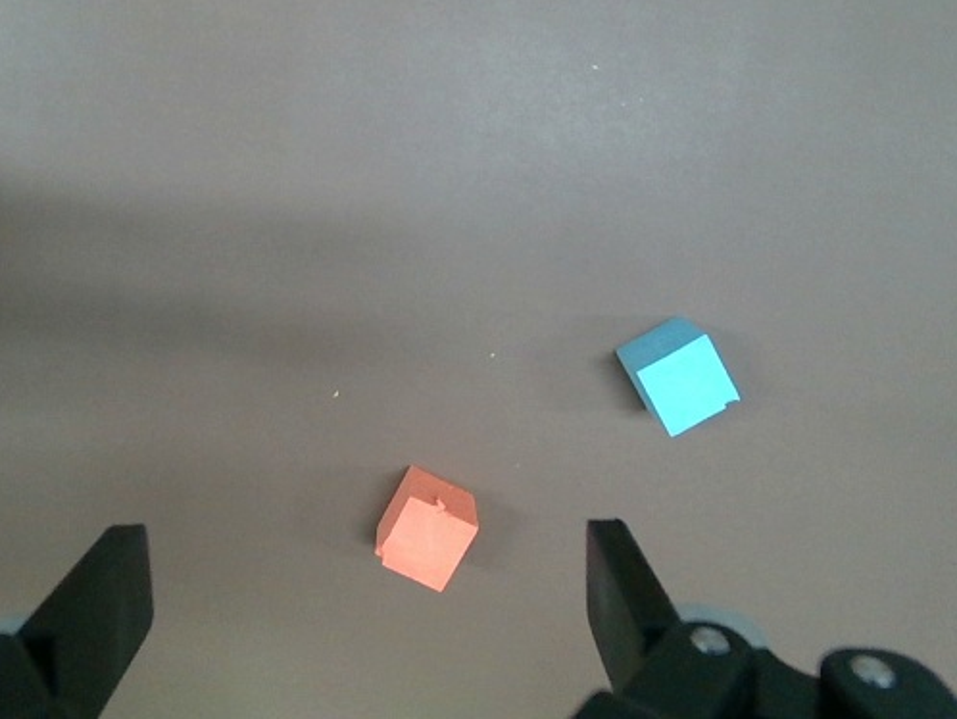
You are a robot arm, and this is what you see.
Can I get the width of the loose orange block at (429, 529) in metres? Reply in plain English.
Just about 0.073 metres.
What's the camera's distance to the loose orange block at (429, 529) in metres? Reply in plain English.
Maybe 0.566 metres.
